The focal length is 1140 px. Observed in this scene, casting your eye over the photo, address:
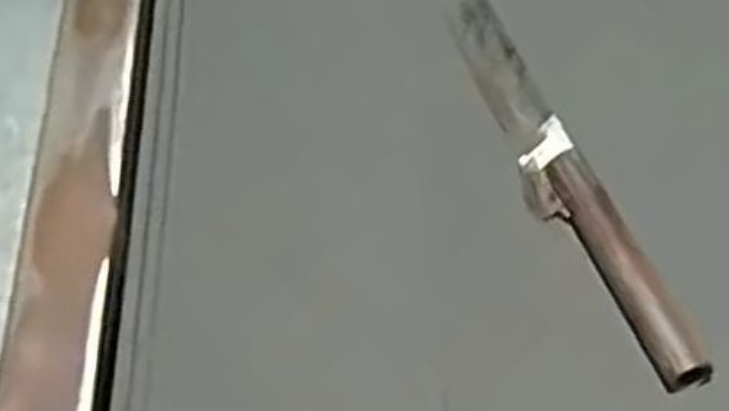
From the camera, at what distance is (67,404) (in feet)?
1.45

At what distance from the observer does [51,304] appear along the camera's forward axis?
46.8 centimetres

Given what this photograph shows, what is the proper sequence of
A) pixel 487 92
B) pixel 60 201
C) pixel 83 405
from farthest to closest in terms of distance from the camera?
pixel 487 92, pixel 60 201, pixel 83 405

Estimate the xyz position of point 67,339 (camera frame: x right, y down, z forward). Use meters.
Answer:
(-0.117, 0.053, 0.458)

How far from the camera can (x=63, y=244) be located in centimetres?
47.9

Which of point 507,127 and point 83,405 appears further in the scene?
point 507,127

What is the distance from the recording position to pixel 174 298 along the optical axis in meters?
0.48

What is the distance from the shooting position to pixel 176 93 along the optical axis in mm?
542

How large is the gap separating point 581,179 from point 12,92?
0.33m

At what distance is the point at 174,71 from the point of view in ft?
1.80

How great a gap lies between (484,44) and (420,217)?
10.7 cm

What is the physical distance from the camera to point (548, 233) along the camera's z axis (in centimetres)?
51.2

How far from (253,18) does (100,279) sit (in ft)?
0.55

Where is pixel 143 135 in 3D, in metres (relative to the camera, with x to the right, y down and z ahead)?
(-0.101, -0.032, 0.526)

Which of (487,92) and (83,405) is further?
(487,92)

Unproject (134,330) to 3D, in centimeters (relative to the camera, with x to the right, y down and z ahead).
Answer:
(-9.4, 5.1, 47.2)

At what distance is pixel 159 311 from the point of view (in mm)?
480

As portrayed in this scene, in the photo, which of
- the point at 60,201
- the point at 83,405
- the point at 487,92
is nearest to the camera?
the point at 83,405

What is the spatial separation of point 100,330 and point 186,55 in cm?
15.6

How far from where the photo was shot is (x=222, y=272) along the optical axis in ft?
1.62

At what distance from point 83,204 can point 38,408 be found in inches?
3.65

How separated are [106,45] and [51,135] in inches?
2.18

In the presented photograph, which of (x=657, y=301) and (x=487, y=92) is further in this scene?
(x=487, y=92)
